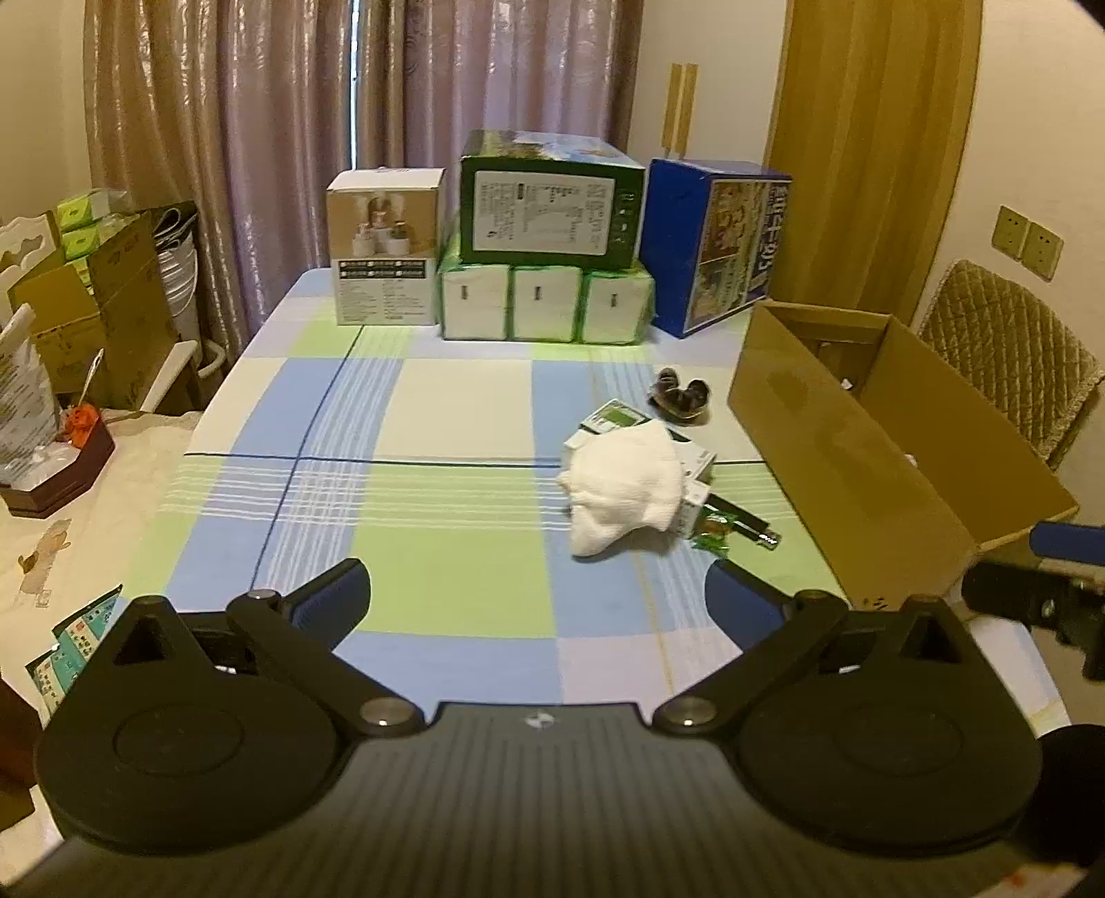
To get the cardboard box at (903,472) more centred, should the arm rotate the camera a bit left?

no

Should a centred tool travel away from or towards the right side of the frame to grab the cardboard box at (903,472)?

towards

